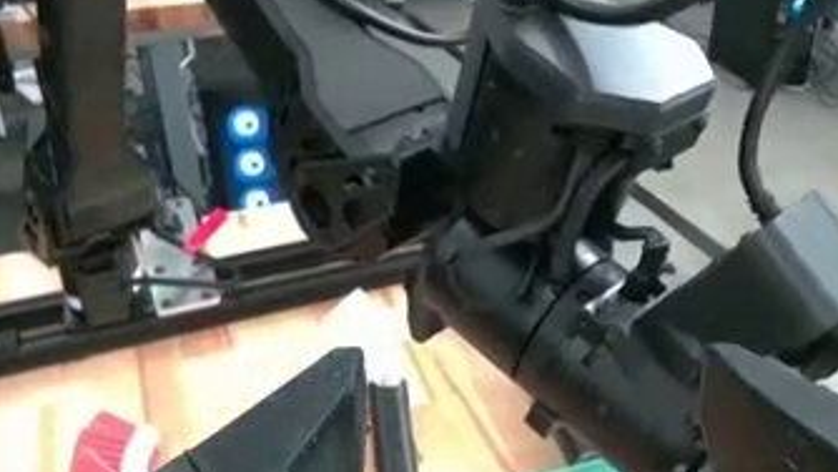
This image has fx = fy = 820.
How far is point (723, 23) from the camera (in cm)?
356.3
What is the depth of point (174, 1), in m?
1.463
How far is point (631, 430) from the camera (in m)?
0.251
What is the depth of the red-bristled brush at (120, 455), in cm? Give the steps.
True span ≈ 4.8 cm
Endpoints: (74, 455), (156, 455)
Span in pixels = 156 - 74 = 82 px
Depth = focal length × true span / span in pixels = 820 × 4.8 / 82 = 48.0 cm
